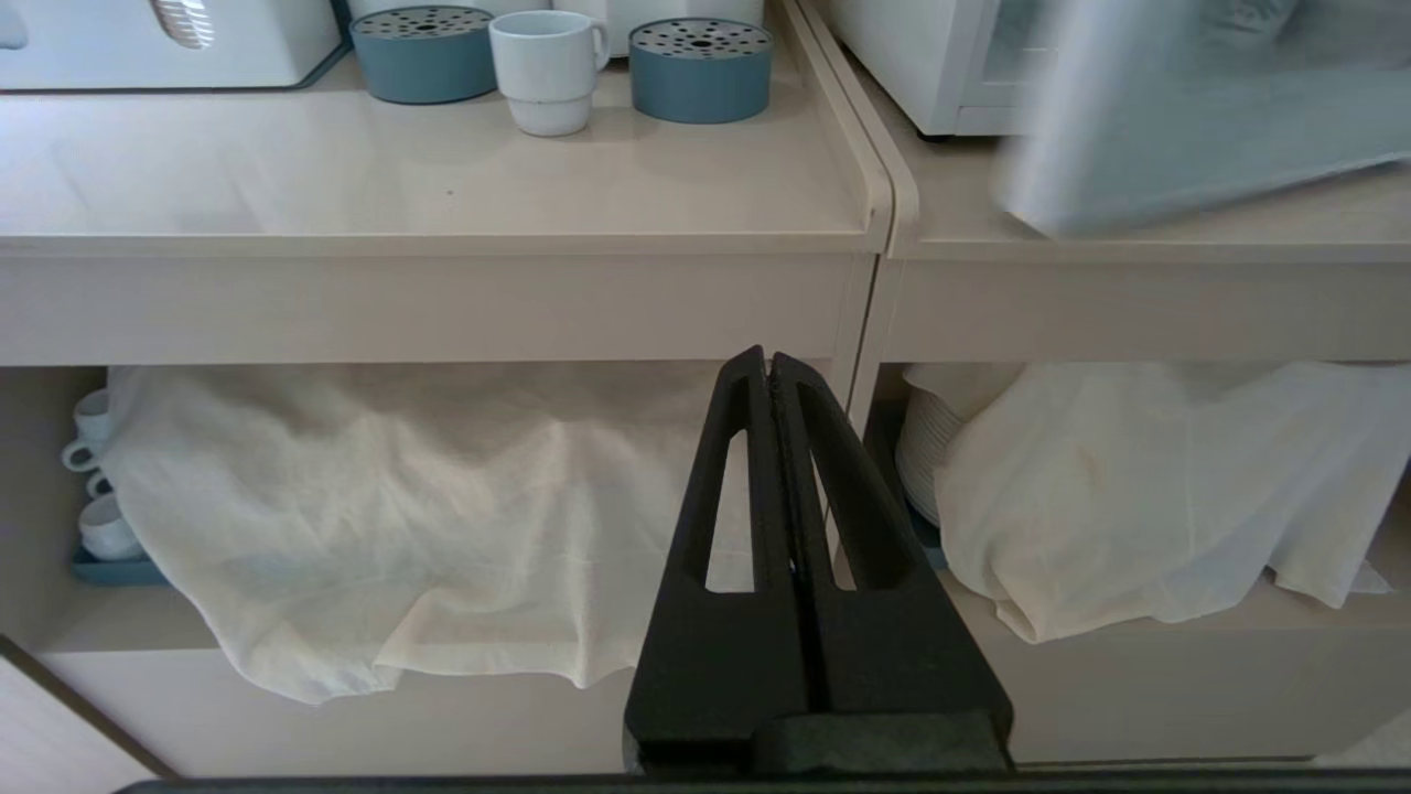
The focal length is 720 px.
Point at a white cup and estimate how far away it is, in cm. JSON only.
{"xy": [551, 51], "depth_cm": 50.1}
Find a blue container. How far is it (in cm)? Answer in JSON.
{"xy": [702, 58], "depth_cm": 53.9}
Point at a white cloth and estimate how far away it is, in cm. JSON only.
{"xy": [399, 519], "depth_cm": 73.9}
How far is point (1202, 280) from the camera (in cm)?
47.1
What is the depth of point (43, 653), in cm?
74.8
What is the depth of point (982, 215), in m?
0.466
